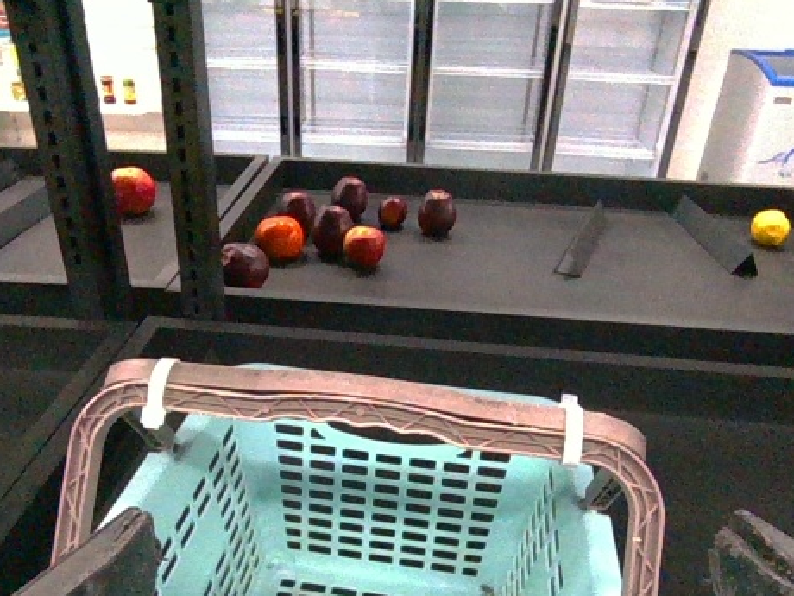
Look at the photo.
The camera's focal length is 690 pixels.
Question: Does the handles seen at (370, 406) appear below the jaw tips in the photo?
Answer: no

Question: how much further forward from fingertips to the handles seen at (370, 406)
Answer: 19.1 centimeters

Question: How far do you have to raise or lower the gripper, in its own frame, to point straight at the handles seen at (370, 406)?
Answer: 9.8 centimeters down

